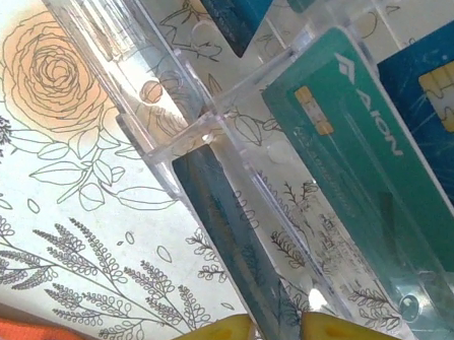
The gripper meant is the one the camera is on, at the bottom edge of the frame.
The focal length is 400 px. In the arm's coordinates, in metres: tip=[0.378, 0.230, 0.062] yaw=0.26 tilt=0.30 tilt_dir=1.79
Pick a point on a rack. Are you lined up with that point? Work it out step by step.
Rack: pixel (200, 130)
Where the gripper would land: (275, 263)
Offset right in the picture ~ -0.025 m
Offset up in the picture ~ 0.047 m
Picture right, in the arm's axes = (cos(yaw), sin(yaw)) = (cos(0.26), sin(0.26)) = (0.966, 0.257)
Picture up, in the arm's axes = (-sin(yaw), cos(yaw)) = (-0.257, 0.966)
Move = offset right * picture right + offset up * picture up = -0.025 * (0.966, 0.257) + 0.047 * (-0.257, 0.966) = (-0.036, 0.039) m
Target = tip + move = (0.378, 0.230) + (-0.036, 0.039) = (0.342, 0.269) m
Length of the move = sqrt((-0.036)**2 + 0.039**2) = 0.053 m
Lined up (within 0.02 m)? 0.053 >= 0.02, so no
